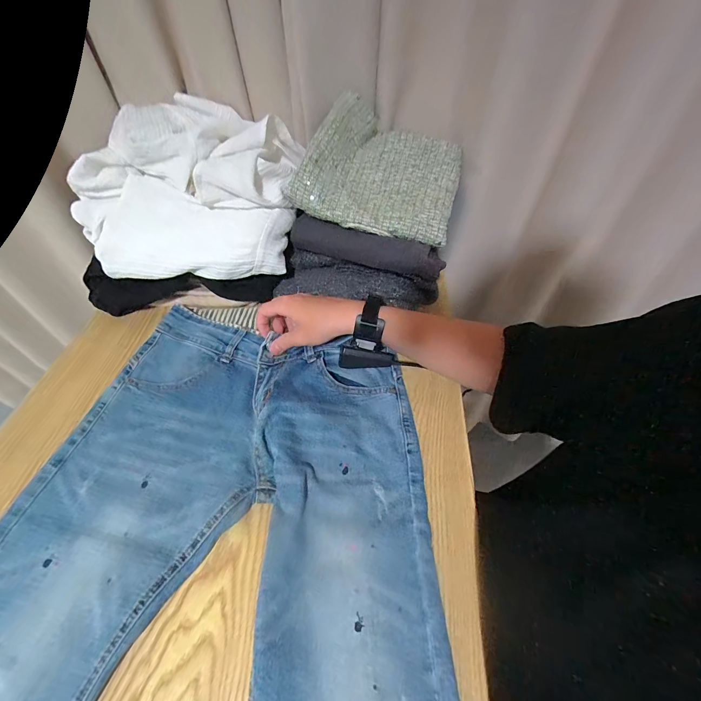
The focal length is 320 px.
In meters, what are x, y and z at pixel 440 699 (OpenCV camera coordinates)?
(0.074, 0.287, 0.266)

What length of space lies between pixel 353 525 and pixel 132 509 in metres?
0.237

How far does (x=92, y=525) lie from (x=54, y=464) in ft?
0.309

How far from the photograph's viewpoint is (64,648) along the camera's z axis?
0.908 ft

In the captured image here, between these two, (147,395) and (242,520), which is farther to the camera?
(147,395)

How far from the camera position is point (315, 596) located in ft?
0.994

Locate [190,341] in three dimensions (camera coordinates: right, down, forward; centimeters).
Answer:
(-23.6, -1.3, 47.7)

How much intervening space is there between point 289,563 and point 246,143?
1.690ft

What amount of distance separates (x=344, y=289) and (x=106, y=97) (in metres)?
0.472

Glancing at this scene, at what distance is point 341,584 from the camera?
313mm

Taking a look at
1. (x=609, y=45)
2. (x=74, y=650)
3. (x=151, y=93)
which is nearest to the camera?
(x=74, y=650)

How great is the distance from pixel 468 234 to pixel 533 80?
0.224 m

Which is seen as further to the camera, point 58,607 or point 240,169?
point 240,169

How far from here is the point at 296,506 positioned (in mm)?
337

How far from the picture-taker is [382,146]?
1.699 feet

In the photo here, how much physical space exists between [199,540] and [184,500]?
45 millimetres

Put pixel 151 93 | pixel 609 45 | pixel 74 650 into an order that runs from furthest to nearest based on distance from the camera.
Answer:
pixel 151 93
pixel 609 45
pixel 74 650

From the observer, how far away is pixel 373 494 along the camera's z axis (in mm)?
368

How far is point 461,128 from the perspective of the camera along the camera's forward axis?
1.789 ft

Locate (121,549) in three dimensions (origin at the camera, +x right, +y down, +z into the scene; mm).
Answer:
(-229, 199, 324)

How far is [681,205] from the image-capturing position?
49.4 centimetres

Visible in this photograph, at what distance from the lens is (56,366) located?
486mm

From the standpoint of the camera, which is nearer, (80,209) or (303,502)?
(303,502)
